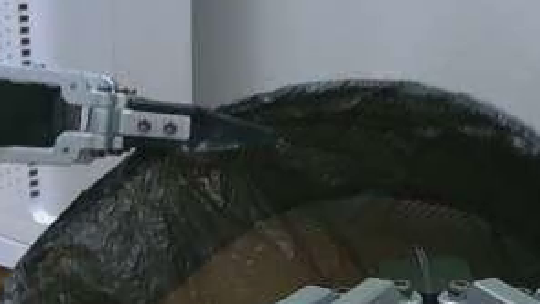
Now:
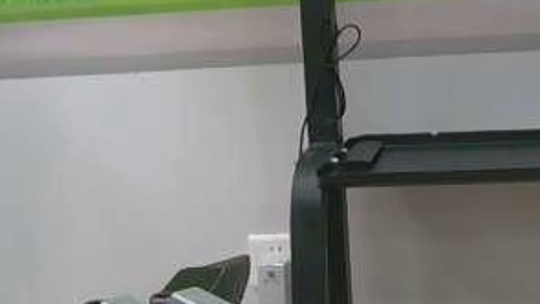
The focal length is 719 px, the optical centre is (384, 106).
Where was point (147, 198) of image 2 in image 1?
out of view
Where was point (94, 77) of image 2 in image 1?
out of view
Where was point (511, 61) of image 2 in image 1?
out of view
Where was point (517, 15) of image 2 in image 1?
out of view
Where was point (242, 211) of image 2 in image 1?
out of view
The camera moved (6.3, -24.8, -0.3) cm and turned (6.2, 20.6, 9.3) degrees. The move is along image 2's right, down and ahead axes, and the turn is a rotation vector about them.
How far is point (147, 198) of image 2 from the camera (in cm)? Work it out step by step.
Match in image 1: out of view, so can't triangulate
Depth by eye ≈ 110.7 cm
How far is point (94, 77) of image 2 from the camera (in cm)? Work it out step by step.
Match in image 1: out of view, so can't triangulate
Depth by eye ≈ 108.8 cm
